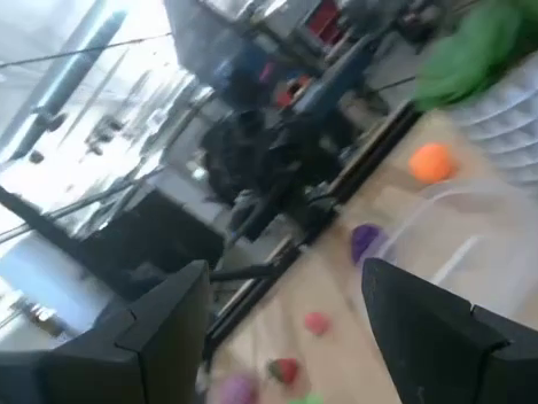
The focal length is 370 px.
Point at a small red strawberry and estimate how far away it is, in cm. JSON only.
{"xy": [285, 366], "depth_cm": 47.8}
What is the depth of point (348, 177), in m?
0.79
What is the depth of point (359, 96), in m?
1.47
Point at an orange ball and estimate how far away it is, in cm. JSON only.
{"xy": [431, 168], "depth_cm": 49.0}
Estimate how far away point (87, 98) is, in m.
4.16
